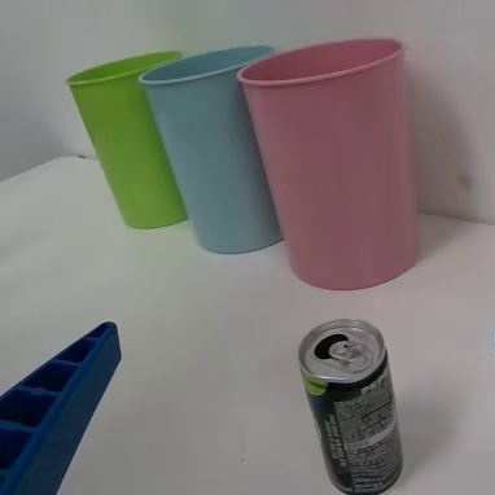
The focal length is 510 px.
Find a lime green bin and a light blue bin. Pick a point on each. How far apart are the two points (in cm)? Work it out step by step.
Lime green bin: at (113, 108), depth ≈ 65.3 cm
Light blue bin: at (206, 127), depth ≈ 55.2 cm
Gap in the image plane ≈ 14.5 cm
Depth gap = 65.3 - 55.2 = 10.1 cm
Distance = √(gap in the image plane² + depth gap²) = √(14.5² + 10.1²) = 17.7 cm
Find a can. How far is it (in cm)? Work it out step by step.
Location: (346, 379)
Opposite edges: (314, 415), (394, 399)
Size in pixels = √((394 - 314)² + (415 - 399)²) = 82 px
Real size ≈ 4.9 cm
Distance = focal length × real size / size in pixels = 510 × 4.9 / 82 = 30.5 cm
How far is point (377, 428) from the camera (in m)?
0.300
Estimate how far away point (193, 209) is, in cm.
62.3
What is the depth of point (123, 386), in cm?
45.0
